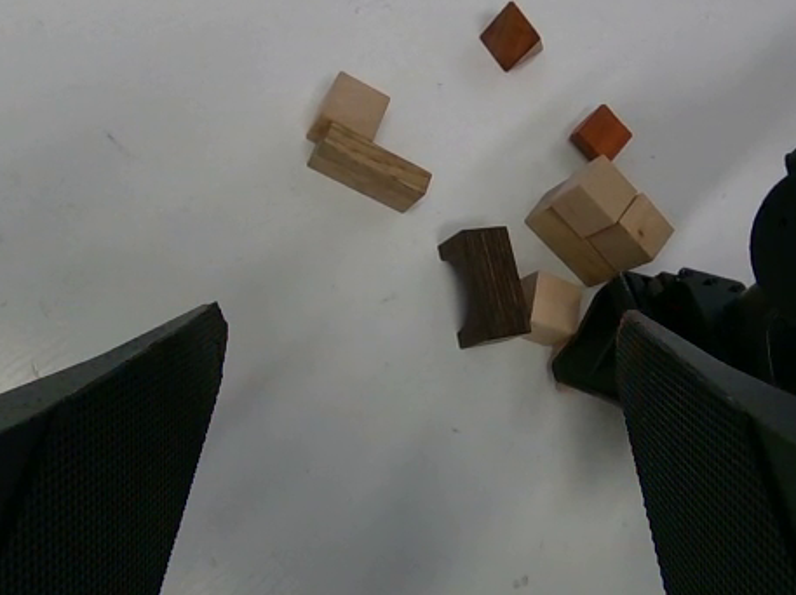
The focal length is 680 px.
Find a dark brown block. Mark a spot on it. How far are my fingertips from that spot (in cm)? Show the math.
Where the fingertips would meet: pixel (416, 322), depth: about 14.9 cm
Dark brown block: pixel (478, 253), depth: about 36.0 cm
Forward = object depth - fingertip depth = 36.0 - 14.9 = 21.1 cm
Right of the fingertips: about 2.4 cm
Down from the fingertips: about -1.1 cm
Straight-line distance = sqrt(forward^2 + right^2 + down^2) = sqrt(21.1^2 + 2.4^2 + (-1.1)^2) = 21.3 cm
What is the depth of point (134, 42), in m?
0.342
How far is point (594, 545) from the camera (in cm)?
37.3
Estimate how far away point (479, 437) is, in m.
0.361
